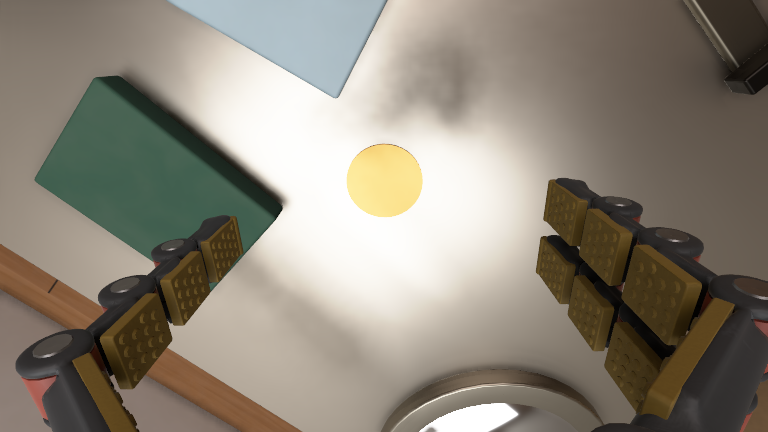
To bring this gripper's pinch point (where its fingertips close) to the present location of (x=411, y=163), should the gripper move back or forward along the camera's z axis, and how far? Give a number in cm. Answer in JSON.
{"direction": "forward", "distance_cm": 12.4}

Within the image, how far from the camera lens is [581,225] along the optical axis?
137mm

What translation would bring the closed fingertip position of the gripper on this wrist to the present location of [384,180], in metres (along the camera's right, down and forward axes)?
(-0.002, -0.034, 0.130)

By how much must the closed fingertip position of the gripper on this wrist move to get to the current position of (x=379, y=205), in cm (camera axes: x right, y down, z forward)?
(-0.6, -1.5, 13.9)

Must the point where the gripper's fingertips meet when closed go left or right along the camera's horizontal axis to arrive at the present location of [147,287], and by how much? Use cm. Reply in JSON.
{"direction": "left", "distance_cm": 7.4}

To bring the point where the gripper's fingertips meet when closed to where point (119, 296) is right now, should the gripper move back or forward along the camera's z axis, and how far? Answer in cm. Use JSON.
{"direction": "back", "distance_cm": 5.8}

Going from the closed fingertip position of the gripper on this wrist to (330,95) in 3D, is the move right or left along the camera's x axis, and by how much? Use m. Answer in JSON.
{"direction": "left", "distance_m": 0.040}

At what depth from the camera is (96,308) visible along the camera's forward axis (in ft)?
4.403

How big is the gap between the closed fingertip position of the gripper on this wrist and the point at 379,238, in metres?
0.154

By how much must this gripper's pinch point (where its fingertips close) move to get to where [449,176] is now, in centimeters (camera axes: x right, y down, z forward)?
(4.9, -3.7, 13.1)

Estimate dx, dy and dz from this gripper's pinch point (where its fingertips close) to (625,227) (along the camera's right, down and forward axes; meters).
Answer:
(0.070, -0.003, -0.055)

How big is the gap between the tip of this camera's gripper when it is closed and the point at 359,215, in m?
0.148

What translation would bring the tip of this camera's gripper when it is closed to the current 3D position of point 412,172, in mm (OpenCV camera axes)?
(20, -40, 127)

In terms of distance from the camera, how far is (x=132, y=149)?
0.883 ft

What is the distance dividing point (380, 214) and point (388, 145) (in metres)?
0.057

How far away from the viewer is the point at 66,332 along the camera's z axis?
9.6 cm

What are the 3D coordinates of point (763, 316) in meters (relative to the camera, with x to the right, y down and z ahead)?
(0.076, 0.020, 0.076)

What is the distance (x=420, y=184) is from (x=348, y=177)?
0.057m

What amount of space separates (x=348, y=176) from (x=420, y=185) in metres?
0.057

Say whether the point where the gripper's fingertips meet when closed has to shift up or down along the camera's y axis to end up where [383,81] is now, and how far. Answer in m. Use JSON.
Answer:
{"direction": "up", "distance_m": 0.103}
